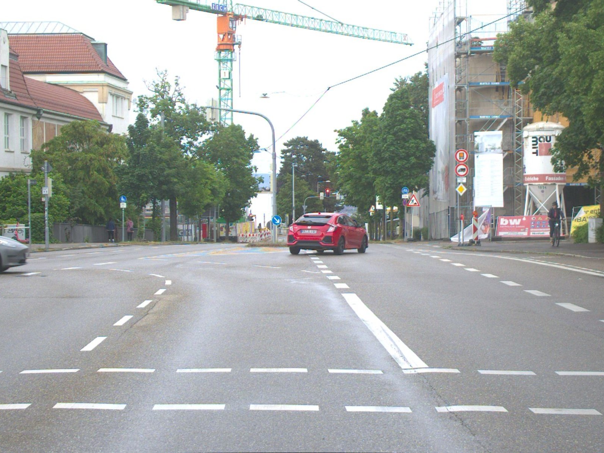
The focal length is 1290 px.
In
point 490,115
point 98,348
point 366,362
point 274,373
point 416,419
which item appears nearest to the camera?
point 416,419

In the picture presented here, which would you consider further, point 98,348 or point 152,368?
point 98,348

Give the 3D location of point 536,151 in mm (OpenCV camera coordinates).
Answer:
(13268, -4202, 73395)

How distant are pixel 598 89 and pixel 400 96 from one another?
1465 inches

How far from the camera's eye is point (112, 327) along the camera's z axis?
16374 mm

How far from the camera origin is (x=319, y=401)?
10.2 meters

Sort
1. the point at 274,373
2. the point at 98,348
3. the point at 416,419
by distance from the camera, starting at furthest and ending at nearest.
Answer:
the point at 98,348
the point at 274,373
the point at 416,419

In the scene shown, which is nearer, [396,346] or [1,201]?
[396,346]

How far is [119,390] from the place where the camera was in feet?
35.2

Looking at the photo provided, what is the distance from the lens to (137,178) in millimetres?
79556

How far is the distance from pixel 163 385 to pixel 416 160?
221 ft

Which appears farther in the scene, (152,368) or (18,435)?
(152,368)

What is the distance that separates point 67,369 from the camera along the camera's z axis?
12.2 metres

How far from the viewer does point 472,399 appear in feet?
33.8

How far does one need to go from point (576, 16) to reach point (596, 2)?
275 centimetres

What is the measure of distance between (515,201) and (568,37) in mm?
30655

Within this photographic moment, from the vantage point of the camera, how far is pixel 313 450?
26.2 feet

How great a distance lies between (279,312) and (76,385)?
812 cm

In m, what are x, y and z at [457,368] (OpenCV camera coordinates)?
(1.47, 1.33, 12.25)

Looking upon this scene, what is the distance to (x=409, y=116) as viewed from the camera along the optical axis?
78.4 metres

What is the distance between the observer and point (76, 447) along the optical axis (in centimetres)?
801

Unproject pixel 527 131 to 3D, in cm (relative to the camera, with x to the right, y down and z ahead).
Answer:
(1360, -568, 7811)

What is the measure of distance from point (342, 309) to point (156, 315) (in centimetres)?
285
